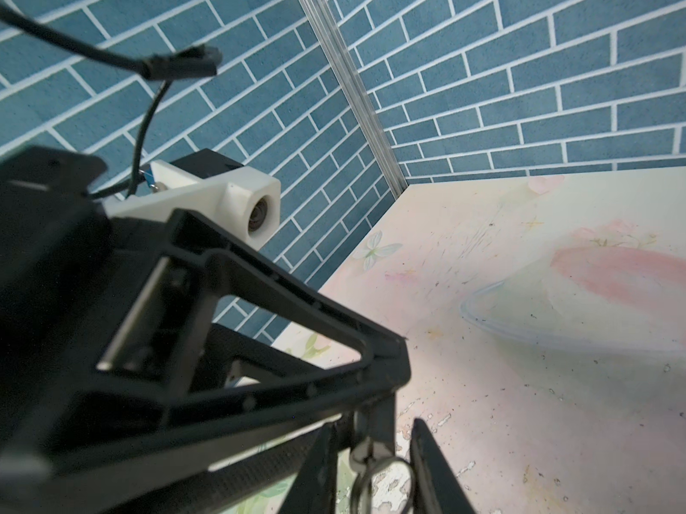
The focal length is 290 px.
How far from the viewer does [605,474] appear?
196mm

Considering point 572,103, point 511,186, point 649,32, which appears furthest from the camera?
point 511,186

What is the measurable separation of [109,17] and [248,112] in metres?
0.189

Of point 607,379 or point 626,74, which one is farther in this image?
point 626,74

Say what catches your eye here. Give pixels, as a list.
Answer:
- silver key [357,496]

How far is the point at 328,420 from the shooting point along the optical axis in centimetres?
8.9

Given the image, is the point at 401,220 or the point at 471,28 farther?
the point at 401,220

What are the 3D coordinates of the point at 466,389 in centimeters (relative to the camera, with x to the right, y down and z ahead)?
(13.5, 13.5, 29.8)

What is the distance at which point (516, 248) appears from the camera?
0.394 metres

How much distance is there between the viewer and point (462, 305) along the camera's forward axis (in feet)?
1.239

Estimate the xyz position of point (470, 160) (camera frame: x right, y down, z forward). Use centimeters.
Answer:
(26.1, -18.1, 57.1)

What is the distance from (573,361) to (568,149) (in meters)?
0.334

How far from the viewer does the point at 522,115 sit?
45.0cm

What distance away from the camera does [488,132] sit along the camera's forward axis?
507mm

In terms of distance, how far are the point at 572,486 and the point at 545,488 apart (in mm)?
20

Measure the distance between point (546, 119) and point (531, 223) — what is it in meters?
0.156

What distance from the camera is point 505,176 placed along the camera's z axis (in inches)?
21.29

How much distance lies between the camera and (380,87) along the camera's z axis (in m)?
0.613
